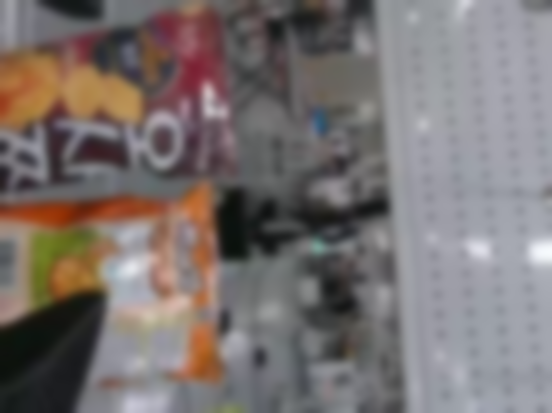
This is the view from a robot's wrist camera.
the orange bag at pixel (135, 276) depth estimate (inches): 17.4
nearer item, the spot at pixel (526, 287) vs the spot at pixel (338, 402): spot at pixel (526, 287)
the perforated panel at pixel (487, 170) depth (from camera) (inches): 18.0
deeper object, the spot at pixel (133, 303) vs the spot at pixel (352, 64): spot at pixel (352, 64)
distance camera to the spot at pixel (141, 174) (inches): 20.0
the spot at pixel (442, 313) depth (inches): 18.0
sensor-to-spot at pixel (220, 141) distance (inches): 19.2
